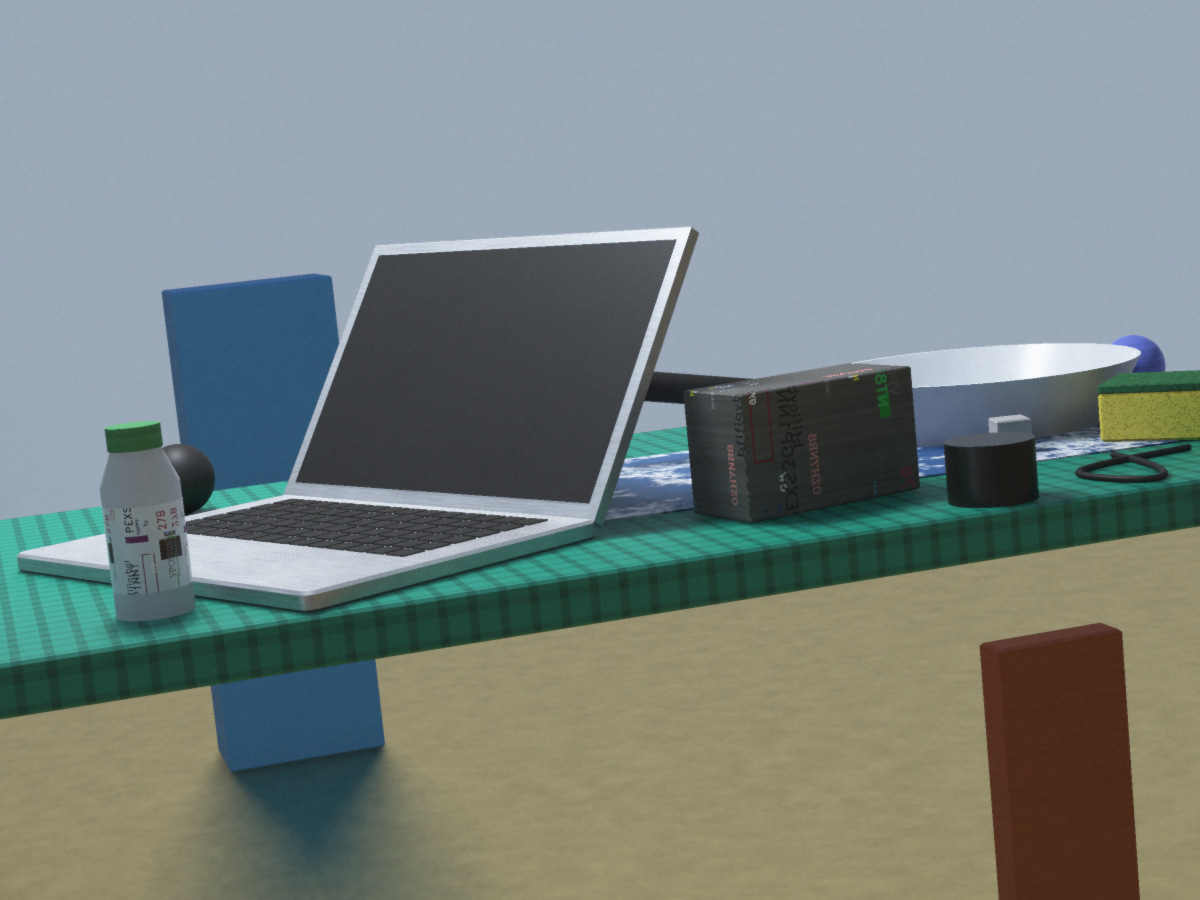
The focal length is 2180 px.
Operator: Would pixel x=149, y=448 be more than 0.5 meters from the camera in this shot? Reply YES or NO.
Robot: YES
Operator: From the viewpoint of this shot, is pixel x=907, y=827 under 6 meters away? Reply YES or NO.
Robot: YES
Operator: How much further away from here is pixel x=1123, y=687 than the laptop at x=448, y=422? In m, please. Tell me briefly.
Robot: Looks like 1.44 meters.
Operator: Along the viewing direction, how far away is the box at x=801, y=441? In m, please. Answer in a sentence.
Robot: The box at x=801, y=441 sits about 1.31 meters away.
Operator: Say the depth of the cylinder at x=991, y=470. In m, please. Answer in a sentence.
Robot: I'd say 1.27 meters.
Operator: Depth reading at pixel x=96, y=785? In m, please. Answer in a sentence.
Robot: That's 4.41 meters.
